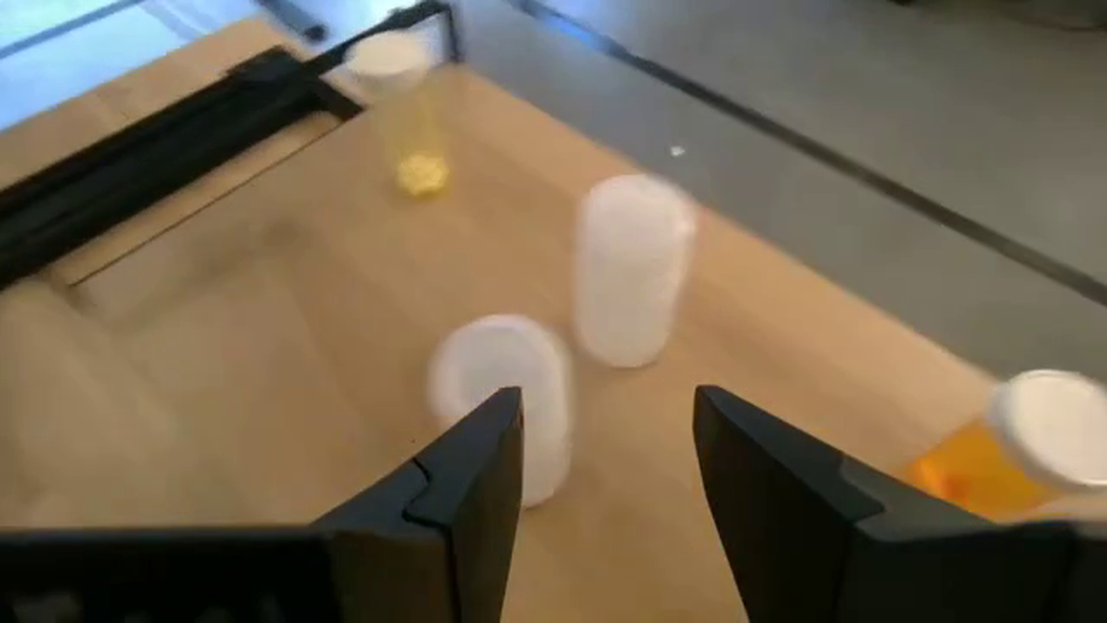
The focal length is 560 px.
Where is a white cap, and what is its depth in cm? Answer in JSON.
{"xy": [1047, 409], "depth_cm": 12.0}
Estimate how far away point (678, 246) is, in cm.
15.0
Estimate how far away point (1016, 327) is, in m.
1.387
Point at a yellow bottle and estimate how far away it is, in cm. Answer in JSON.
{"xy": [390, 61], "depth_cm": 19.1}
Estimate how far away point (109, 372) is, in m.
0.358
